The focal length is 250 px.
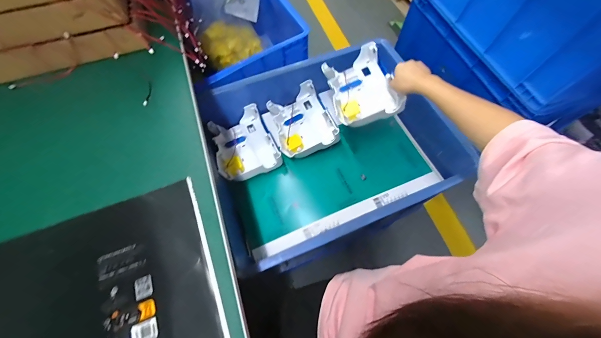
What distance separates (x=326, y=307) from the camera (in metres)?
0.415

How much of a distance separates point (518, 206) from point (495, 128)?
14.2cm

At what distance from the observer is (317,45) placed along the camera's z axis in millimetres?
1537

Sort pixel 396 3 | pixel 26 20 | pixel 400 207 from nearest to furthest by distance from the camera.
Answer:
1. pixel 26 20
2. pixel 400 207
3. pixel 396 3

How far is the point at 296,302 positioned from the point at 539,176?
41.6 centimetres

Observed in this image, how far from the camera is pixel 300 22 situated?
2.128 ft

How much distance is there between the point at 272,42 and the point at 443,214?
1.009m

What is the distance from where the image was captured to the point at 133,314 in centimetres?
25.7

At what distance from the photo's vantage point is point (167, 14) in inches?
16.78

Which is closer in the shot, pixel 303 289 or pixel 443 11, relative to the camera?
pixel 303 289

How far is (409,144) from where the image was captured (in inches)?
25.57

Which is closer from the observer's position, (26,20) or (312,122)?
(26,20)

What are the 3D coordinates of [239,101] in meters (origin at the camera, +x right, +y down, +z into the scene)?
(-0.158, -0.177, 0.661)

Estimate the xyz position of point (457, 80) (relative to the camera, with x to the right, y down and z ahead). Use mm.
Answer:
(467, -264, 753)

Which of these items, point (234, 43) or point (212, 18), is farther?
point (234, 43)

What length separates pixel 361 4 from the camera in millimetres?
1540

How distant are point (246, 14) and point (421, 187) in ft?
2.395

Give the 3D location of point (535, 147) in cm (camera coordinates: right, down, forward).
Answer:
(27.0, -2.5, 29.1)

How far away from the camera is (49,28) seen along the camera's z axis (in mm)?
338

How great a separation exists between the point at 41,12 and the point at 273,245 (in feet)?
1.696

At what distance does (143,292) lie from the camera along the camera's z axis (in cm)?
26.2

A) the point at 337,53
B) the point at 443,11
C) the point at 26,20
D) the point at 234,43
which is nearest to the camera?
the point at 26,20

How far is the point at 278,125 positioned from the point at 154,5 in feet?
1.136
